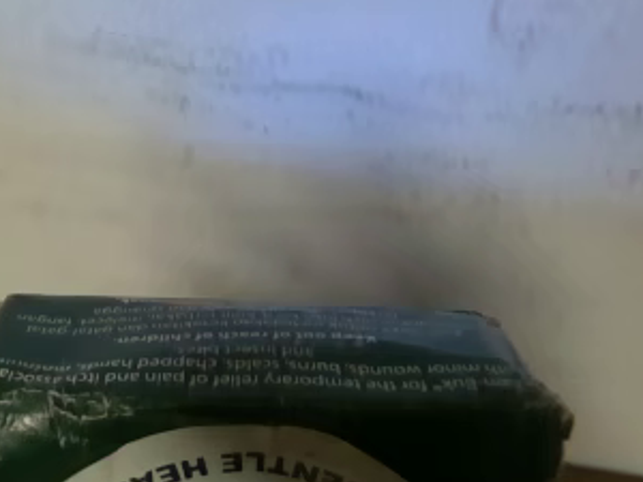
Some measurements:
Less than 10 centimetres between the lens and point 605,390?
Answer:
no
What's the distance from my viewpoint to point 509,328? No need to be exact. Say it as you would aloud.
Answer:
twenty-one centimetres
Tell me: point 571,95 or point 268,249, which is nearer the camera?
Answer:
point 571,95
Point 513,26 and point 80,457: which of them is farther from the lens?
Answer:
point 513,26
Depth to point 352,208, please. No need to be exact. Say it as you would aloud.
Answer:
eighteen centimetres
